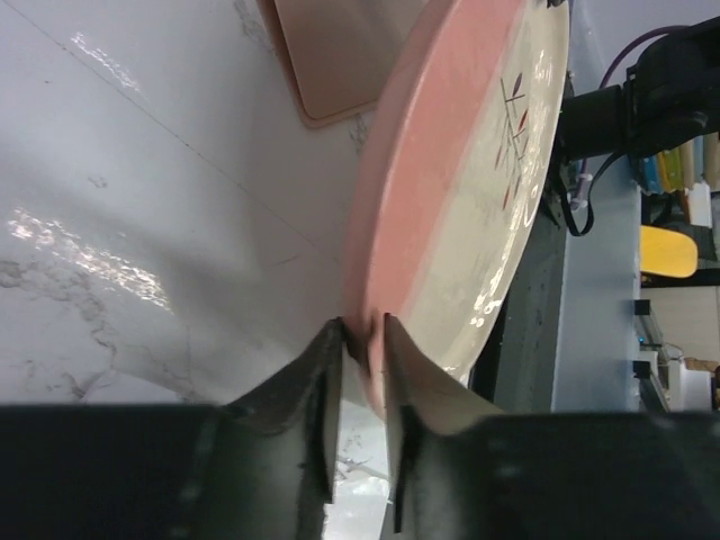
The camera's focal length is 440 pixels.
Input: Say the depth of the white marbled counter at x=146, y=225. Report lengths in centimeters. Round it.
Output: It's about 13 cm away.
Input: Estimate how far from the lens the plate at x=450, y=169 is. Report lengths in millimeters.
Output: Estimated at 169 mm.
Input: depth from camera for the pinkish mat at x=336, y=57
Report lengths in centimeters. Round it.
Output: It's 20 cm away.
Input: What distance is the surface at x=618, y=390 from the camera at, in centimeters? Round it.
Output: I'd say 63 cm.
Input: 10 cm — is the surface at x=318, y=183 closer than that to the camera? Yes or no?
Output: No
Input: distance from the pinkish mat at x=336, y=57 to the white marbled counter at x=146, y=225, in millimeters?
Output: approx 119 mm
